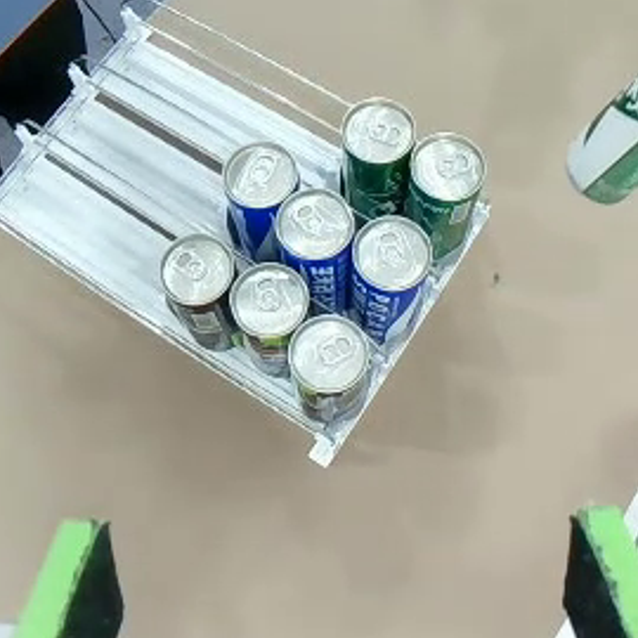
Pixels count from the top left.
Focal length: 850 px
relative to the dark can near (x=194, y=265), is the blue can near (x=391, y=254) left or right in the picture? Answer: right
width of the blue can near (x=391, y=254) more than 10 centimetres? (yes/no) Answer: no
